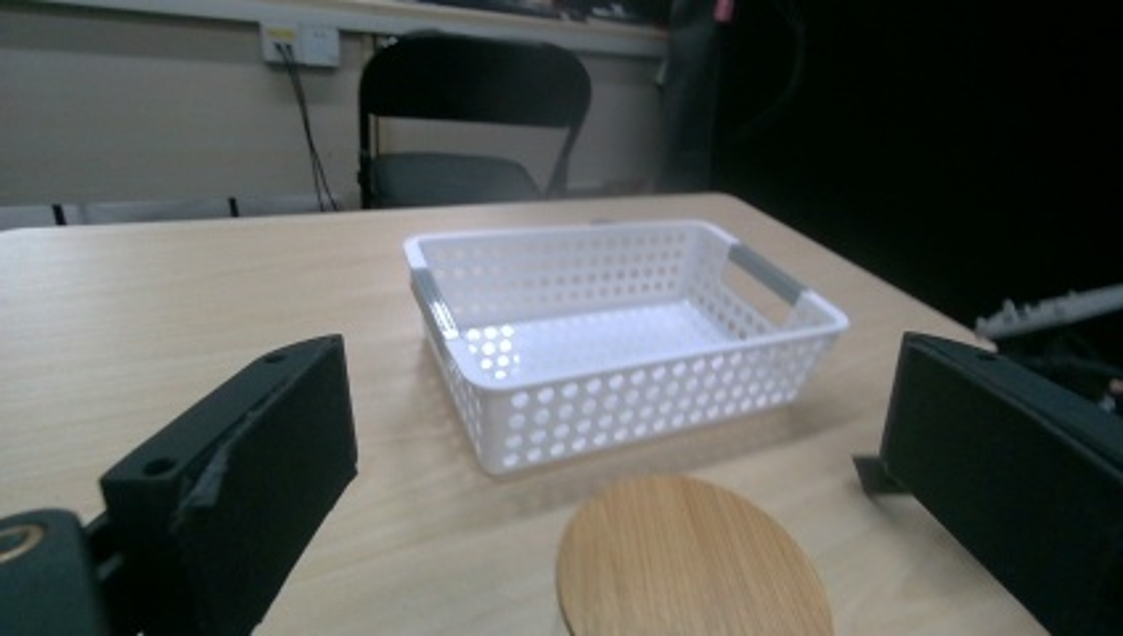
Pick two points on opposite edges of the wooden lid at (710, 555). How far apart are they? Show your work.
Real size ≈ 6.6 cm
Opposite edges: (557, 555), (806, 555)
Size in pixels = 806 - 557 = 249 px
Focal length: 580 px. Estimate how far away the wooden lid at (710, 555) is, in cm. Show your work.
Distance = focal length * real size / size in pixels = 580 * 6.6 / 249 = 15.4 cm
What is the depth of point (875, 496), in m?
0.346
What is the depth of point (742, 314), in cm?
46.1
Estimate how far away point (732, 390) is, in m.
0.365
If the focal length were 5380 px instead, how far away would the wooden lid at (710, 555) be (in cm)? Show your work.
Distance = focal length * real size / size in pixels = 5380 * 6.6 / 249 = 142.6 cm
